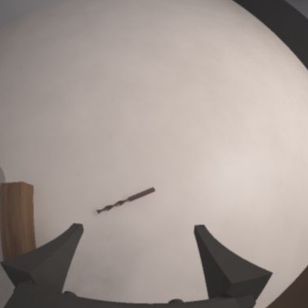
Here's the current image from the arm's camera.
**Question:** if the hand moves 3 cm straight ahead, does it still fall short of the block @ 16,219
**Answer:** nope

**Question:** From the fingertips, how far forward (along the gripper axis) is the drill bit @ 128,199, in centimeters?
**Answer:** Around 6.0 cm to go.

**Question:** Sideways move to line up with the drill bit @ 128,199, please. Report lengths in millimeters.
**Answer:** Close to 13 mm left.

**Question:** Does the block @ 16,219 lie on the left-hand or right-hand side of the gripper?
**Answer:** Confirmed: left.

